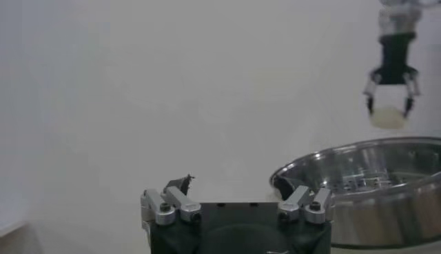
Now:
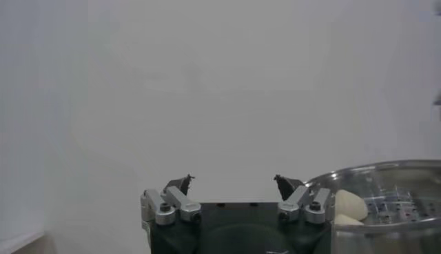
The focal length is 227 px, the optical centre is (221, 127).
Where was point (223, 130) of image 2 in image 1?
[209, 115]
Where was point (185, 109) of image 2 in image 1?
[170, 94]
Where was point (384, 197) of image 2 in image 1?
[363, 174]
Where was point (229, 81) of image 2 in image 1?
[215, 66]
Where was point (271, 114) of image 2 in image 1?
[257, 99]
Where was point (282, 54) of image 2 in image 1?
[267, 38]
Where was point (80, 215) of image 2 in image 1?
[64, 203]
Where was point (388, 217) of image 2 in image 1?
[366, 190]
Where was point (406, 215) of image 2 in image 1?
[382, 187]
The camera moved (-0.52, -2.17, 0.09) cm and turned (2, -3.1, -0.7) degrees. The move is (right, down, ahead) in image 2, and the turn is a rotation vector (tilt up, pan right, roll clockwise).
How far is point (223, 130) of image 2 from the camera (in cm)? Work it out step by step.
Same point in image 1: (209, 115)
Lens distortion: small
Corrected for the turn = (209, 115) rotated by (-2, 3.1, 0.7) degrees = (221, 123)
Parallax in y = 123 - 130 = -7 px, too small to triangulate
Depth by eye ~ 69.0 cm
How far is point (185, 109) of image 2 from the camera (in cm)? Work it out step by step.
Same point in image 1: (170, 94)
Lens distortion: small
Corrected for the turn = (170, 94) rotated by (-2, 3.1, 0.7) degrees = (183, 102)
Parallax in y = 102 - 109 = -7 px, too small to triangulate
Depth by eye ~ 68.4 cm
